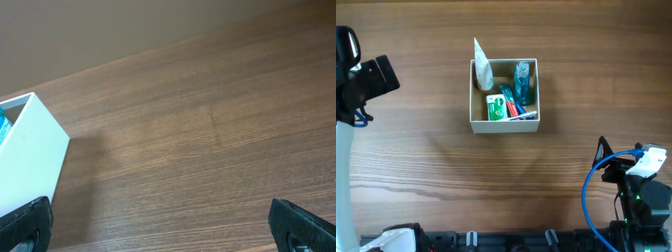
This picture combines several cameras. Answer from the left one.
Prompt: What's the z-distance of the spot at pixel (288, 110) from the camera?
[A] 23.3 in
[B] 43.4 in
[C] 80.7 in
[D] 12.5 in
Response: D

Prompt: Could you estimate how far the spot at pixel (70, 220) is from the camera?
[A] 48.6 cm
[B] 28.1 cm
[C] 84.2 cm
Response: B

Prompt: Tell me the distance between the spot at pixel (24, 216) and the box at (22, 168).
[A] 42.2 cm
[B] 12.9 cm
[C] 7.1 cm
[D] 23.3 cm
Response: D

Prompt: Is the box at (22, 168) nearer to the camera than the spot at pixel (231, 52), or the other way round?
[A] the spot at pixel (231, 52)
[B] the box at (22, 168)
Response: B

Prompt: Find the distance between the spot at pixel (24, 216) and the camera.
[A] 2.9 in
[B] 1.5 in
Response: A

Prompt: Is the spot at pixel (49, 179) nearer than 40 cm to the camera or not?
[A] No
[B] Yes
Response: B

